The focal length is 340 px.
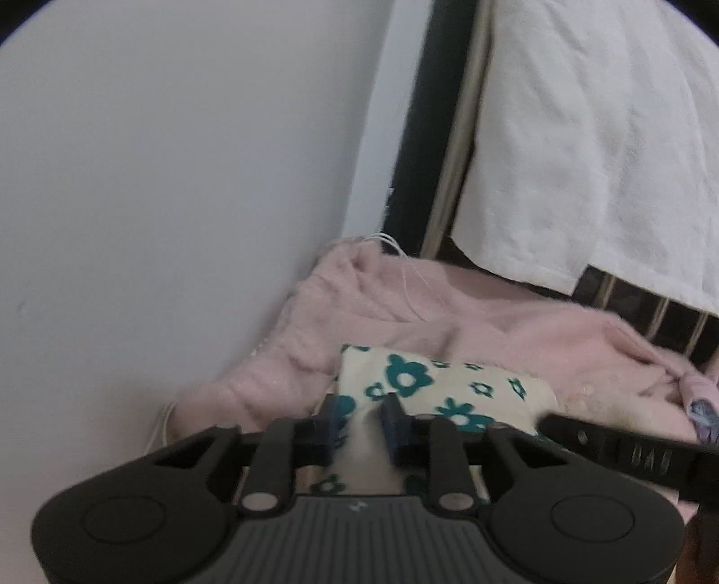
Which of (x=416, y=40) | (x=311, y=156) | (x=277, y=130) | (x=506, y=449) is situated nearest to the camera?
(x=506, y=449)

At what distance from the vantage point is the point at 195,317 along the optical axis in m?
0.153

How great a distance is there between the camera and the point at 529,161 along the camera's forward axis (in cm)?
28.1

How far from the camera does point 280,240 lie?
231mm

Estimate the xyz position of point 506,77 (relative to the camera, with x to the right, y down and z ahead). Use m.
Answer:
(0.161, -0.274, 0.268)

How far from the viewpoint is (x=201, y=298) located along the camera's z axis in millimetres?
154

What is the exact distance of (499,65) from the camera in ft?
0.901

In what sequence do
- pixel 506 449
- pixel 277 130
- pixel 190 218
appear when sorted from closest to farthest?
pixel 506 449, pixel 190 218, pixel 277 130

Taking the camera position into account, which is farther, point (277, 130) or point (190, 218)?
point (277, 130)

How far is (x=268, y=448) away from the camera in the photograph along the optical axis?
0.082 m

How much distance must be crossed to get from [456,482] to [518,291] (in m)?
0.359

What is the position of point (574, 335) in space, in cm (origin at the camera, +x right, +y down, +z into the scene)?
(24.9, 1.1, 33.3)

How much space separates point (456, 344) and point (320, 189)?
7.35 inches

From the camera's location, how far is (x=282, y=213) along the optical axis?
220mm

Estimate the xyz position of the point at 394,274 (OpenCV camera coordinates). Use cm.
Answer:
(4.0, -6.0, 38.6)

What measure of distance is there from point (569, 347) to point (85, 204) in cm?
40.7

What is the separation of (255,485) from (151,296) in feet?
0.301

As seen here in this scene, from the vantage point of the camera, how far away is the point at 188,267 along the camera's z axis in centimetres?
13.6

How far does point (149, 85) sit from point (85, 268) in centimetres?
6.4

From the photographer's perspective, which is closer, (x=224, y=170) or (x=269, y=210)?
(x=224, y=170)

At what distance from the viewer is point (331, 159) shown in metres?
0.285

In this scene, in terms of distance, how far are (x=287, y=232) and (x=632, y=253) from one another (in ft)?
1.315

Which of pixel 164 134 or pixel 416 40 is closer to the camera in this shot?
pixel 164 134
